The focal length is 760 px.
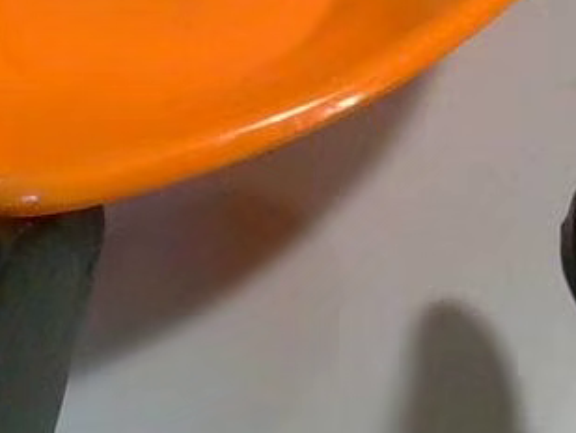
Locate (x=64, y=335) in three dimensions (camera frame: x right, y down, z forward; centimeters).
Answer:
(-2.4, 1.3, 8.3)

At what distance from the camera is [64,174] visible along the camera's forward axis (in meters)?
0.075

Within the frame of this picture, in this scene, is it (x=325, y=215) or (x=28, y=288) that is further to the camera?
(x=325, y=215)

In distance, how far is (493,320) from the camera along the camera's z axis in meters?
0.119

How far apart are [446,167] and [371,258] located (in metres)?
0.022

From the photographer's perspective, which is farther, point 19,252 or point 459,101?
point 459,101

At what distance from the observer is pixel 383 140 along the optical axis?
0.455 ft

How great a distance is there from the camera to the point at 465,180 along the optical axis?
0.432 feet

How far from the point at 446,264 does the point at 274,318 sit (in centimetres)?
2.9

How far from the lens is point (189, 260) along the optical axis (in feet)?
0.426

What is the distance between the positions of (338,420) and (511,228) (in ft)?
0.139

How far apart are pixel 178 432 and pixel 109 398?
0.041 ft

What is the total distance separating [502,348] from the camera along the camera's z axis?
116 millimetres

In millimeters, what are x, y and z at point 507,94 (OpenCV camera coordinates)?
(41, -23, 139)

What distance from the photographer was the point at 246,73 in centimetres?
14.3

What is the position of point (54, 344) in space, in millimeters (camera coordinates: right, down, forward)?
(-25, 13, 81)

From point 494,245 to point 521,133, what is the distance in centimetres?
2.3

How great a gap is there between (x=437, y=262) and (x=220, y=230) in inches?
1.46

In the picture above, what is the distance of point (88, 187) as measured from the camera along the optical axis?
0.247 feet

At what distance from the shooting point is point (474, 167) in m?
0.133

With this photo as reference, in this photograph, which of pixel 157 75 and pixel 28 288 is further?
pixel 157 75
